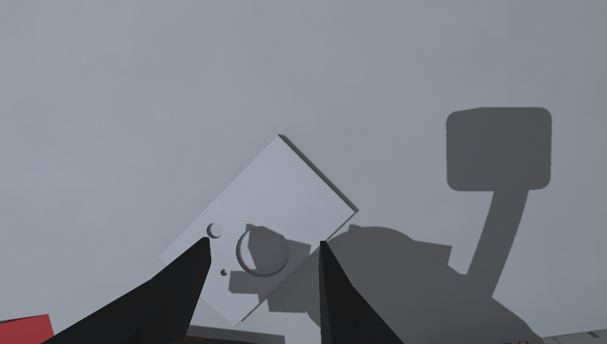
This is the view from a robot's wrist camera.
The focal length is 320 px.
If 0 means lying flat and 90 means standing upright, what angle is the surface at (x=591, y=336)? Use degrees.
About 90°
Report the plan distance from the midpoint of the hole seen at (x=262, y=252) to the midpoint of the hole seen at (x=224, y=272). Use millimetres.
About 26 mm
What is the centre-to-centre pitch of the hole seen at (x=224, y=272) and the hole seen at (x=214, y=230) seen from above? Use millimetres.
About 26 mm
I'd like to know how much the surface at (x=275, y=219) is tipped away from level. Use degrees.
About 0°
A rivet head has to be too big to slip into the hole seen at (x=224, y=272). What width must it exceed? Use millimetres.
About 4 mm
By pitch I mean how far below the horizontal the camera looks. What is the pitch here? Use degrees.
About 82°
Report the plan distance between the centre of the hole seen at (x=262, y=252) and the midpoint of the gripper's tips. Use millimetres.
About 14 mm
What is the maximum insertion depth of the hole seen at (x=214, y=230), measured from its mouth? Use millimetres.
About 3 mm
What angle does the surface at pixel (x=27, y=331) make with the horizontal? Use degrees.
About 9°
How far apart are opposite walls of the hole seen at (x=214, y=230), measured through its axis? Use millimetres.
About 9 mm
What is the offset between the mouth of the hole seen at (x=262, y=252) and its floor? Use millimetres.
About 4 mm
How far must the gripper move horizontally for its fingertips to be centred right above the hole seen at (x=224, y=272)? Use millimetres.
About 38 mm
